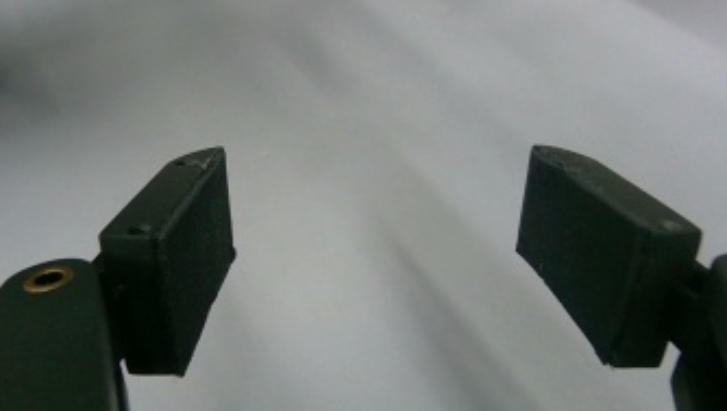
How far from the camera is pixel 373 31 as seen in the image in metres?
0.228

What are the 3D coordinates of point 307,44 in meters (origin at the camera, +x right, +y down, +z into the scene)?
(-0.028, -0.080, 0.231)

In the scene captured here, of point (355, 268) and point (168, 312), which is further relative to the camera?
point (355, 268)

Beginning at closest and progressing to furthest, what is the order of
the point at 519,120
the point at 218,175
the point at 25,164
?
the point at 218,175 → the point at 519,120 → the point at 25,164

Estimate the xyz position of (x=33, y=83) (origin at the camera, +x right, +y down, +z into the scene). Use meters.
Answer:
(-0.182, -0.067, 0.250)

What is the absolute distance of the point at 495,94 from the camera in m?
0.199

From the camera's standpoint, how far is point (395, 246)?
17.4 centimetres

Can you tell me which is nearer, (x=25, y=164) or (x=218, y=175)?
(x=218, y=175)

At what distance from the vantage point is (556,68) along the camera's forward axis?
0.200m

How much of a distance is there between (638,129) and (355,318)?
127 mm

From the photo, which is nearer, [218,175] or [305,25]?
[218,175]

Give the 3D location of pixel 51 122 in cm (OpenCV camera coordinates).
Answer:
(-16.0, -4.2, 23.4)

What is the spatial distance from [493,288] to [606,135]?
2.98 inches

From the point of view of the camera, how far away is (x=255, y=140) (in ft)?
0.681

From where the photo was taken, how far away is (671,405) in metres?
0.138

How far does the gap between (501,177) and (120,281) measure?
143 mm

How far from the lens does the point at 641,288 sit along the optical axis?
75 millimetres

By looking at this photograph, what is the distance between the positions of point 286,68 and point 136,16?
0.111 metres

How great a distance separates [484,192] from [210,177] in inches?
4.57

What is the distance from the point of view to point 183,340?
0.078 meters

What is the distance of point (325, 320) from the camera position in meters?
0.165

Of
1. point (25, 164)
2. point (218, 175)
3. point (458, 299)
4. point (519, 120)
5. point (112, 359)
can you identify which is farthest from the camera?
point (25, 164)

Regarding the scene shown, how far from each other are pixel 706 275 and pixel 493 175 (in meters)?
0.111
